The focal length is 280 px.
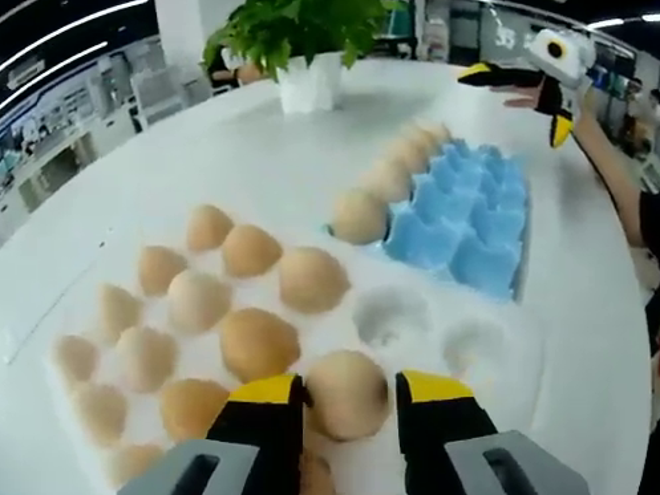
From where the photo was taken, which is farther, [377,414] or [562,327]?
[562,327]

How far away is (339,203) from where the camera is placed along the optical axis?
0.205m

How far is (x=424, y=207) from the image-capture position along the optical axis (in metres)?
0.220

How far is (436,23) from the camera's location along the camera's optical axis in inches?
159.52

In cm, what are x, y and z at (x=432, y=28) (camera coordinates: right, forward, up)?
(201.5, 416.4, 445.9)

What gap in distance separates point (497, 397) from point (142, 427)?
181mm

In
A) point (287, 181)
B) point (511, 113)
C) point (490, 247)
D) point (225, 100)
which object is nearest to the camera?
point (490, 247)

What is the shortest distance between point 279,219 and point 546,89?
39.1 cm

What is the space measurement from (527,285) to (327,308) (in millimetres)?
162

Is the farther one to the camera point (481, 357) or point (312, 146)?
point (312, 146)

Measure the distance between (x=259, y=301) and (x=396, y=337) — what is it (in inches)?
3.18

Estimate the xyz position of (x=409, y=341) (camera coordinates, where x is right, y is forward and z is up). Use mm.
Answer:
(40, 135, -48)

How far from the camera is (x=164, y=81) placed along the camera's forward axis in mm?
1949

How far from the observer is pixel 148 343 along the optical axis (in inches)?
4.99

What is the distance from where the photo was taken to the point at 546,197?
0.876 ft

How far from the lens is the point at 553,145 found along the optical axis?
211 mm

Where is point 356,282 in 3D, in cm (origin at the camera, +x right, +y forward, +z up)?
(1.6, 16.7, -2.1)

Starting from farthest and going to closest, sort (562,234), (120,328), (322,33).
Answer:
(322,33), (562,234), (120,328)

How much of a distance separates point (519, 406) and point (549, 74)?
385 mm

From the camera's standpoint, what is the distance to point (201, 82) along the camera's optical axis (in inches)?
89.23

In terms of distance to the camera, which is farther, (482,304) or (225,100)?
(225,100)

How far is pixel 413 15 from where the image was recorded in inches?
46.07

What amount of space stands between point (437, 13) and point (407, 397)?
6451mm
